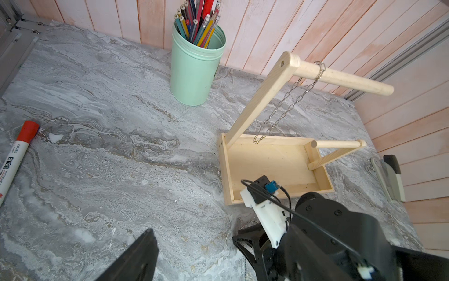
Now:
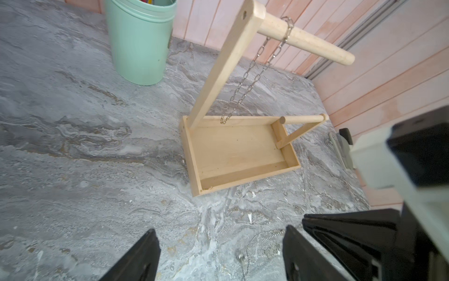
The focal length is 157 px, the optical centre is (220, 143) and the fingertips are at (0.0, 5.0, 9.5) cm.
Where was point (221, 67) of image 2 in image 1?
[260, 99]
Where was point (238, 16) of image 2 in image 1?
[277, 63]
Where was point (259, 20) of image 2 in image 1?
[294, 68]
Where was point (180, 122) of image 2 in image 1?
[219, 138]
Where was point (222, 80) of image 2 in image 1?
[260, 108]
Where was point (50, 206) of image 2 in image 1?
[122, 195]
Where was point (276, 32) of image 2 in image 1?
[309, 74]
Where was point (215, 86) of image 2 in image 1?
[253, 113]
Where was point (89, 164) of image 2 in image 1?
[148, 167]
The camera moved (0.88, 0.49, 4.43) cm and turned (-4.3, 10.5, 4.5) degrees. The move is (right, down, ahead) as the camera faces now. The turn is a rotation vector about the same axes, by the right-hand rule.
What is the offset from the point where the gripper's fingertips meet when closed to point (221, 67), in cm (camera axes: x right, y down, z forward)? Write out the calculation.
Match in image 1: (260, 99)
Lens distortion: small, but non-square pixels can throw off triangulation
Estimated depth: about 19.1 cm
Right of the camera: about 0.1 cm
Down from the camera: about -8.6 cm
Offset = (right, down, depth) - fingertips = (0.1, -8.6, 19.1) - (0.0, 5.0, 9.5) = (0.1, -13.6, 9.6) cm
Would the fingertips close on that exact spot? no
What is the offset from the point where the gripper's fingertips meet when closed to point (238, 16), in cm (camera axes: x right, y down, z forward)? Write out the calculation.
Match in image 1: (277, 63)
Lens distortion: small
Without the rotation = (277, 63) rotated by (4.3, -10.5, -4.5) degrees = (241, 48)
Shift in y = 48 - 16 = 32 px
Pixels from centre = 48 - 143 = -95 px
Depth = (focal length * move down - pixels from centre * move ahead) / shift = (157 * 0.49 - (-95) * 4.43) / 32 = (76.93 - (-420.85)) / 32 = 497.78 / 32 = 15.6 cm
Right of the camera: about 1.8 cm
Down from the camera: about -11.9 cm
Offset = (right, down, depth) - fingertips = (1.8, -11.9, 15.6) - (0.0, 5.0, 9.5) = (1.8, -16.9, 6.1) cm
Would the fingertips close on that exact spot? no
